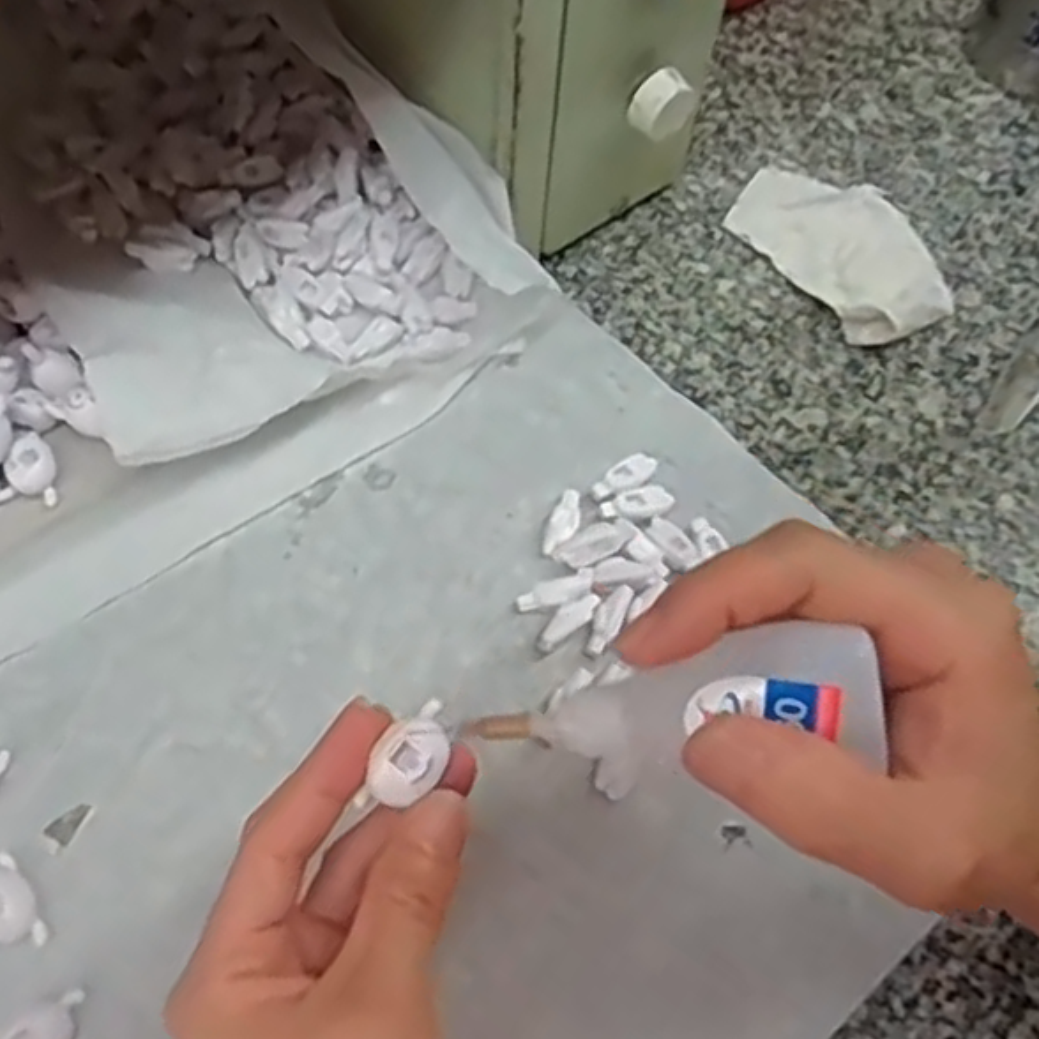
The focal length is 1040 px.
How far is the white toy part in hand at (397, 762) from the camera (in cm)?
27.0
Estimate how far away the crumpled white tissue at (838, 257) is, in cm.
46.9
